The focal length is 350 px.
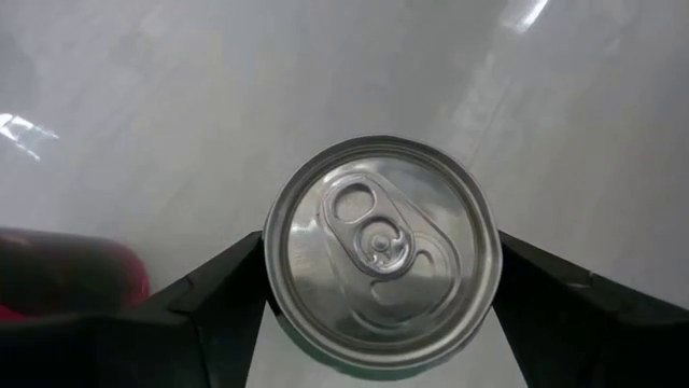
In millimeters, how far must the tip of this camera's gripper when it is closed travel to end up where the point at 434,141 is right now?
135

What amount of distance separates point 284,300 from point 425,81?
0.636ft

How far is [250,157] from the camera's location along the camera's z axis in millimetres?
213

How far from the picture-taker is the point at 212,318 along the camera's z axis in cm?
6.7

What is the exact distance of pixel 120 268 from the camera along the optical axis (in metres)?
0.169

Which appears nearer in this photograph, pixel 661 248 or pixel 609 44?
pixel 661 248

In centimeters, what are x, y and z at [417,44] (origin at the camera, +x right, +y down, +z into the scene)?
(5.0, -10.3, 23.7)

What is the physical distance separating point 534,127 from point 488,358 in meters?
0.149

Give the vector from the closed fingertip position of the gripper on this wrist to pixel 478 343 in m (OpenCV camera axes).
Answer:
(0.068, 0.067, 0.092)

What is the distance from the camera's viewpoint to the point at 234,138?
0.214 metres

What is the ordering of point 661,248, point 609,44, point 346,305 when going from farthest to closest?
point 609,44 → point 661,248 → point 346,305

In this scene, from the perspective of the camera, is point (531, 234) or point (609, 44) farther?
point (609, 44)

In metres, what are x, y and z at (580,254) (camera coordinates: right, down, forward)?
(0.149, 0.037, 0.217)

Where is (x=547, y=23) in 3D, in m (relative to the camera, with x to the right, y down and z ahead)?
(0.147, -0.124, 0.250)

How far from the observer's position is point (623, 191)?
22.8cm

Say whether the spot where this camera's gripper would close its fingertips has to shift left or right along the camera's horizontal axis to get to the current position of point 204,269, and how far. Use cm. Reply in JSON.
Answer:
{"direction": "left", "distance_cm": 4.2}

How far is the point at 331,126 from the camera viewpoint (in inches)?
8.69

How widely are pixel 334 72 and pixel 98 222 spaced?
167 mm

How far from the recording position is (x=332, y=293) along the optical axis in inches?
3.24

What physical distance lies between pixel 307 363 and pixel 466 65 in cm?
21.4

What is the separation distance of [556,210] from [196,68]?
0.246 metres

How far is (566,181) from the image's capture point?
22.6 cm

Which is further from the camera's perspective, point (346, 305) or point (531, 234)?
point (531, 234)

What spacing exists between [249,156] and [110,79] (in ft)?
0.330

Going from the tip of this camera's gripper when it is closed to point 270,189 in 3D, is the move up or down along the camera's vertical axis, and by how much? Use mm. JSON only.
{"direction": "up", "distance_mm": 22}

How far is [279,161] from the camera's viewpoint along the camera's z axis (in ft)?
0.701

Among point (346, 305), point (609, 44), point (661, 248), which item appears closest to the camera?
point (346, 305)
